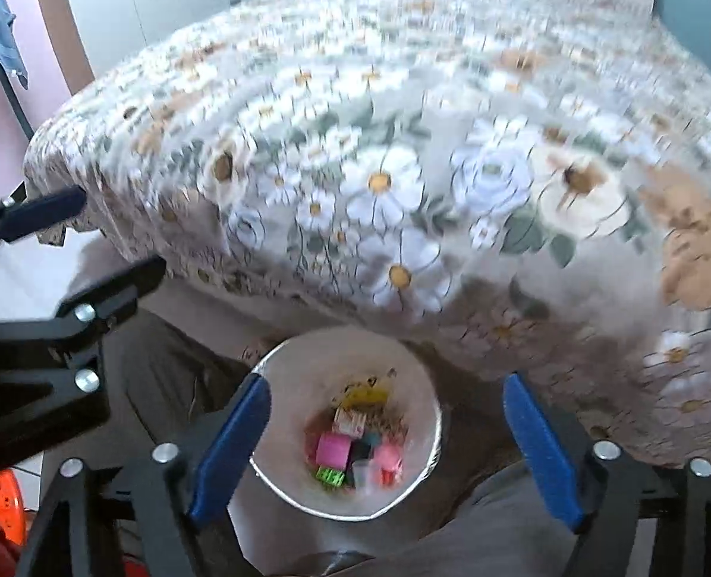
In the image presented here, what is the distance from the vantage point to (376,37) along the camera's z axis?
0.50 m

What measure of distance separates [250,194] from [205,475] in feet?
1.00

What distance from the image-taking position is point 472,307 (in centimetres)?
26.2

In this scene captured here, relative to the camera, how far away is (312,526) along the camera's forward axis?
578 mm

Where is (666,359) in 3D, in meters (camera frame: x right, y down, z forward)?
(0.225, 0.054, 0.189)

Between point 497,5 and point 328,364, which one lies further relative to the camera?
point 497,5

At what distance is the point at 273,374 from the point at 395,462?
0.930 feet

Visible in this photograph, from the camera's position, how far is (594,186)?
224mm

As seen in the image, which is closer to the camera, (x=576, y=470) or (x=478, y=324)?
(x=576, y=470)

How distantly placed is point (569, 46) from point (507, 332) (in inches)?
23.29

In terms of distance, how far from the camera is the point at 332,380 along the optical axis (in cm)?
55.9

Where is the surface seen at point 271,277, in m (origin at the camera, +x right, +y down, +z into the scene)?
(-0.090, -0.012, 0.383)

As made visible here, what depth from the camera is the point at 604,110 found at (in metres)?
0.29

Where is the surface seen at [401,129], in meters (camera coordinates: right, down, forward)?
(0.037, -0.135, 0.287)

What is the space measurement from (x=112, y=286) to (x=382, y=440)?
1.940 ft

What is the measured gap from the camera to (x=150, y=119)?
418 millimetres

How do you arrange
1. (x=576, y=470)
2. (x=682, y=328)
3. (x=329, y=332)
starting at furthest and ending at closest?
(x=329, y=332)
(x=682, y=328)
(x=576, y=470)

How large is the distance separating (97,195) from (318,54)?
0.43 m

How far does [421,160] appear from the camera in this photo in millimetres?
268

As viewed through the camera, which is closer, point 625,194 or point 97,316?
point 97,316

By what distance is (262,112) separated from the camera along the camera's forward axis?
13.71 inches

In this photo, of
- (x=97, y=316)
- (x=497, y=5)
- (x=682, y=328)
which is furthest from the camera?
(x=497, y=5)

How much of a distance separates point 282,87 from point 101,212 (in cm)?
41.5
